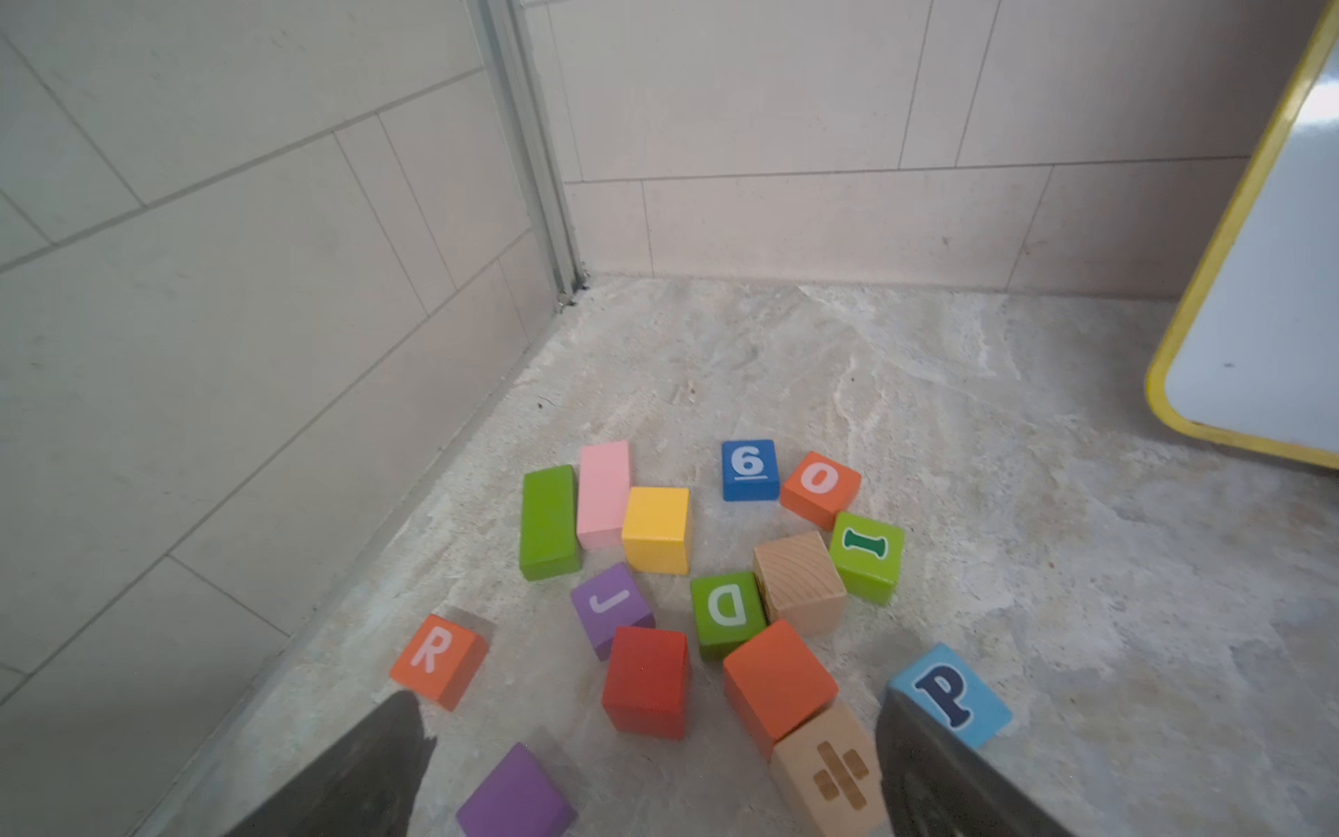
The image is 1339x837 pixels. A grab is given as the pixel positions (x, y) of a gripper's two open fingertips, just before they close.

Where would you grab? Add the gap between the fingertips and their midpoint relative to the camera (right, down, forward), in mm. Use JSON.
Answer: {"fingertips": [[652, 783], [656, 618]], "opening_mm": 58, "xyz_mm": [0, 97, 190]}

